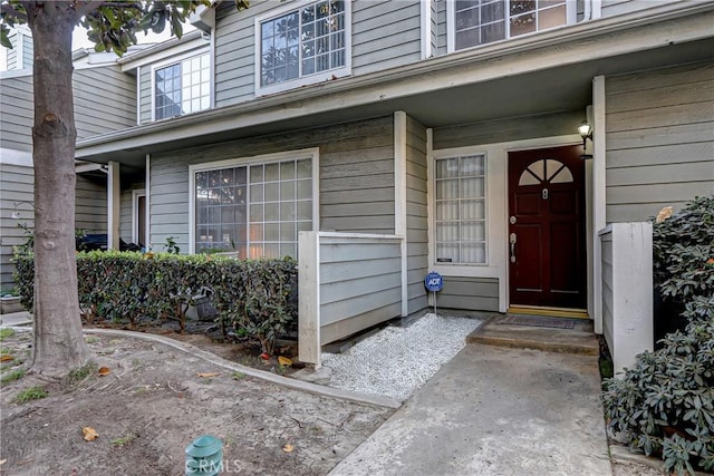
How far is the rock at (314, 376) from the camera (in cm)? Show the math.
Endpoints: (291, 374), (330, 380)
Real span ≈ 32.1 cm
Span in pixels = √((330 − 291)² + (380 − 374)²) = 39 px
Focal length ≈ 410 px
Distance from the camera = focal length × real span / span in pixels = 410 × 32.1 / 39 = 337.5 cm
